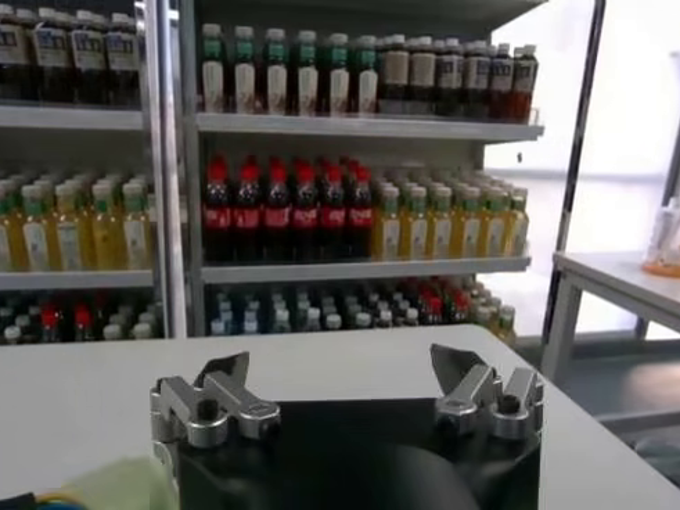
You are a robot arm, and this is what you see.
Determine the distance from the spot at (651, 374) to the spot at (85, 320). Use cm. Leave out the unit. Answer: 233
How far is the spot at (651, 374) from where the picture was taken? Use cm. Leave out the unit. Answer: 212
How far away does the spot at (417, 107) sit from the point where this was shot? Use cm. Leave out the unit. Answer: 116
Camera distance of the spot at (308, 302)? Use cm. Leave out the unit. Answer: 125
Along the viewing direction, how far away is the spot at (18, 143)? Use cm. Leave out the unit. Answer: 126
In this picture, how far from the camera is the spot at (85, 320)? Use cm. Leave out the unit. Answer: 108
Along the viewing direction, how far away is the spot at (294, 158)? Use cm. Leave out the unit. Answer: 138
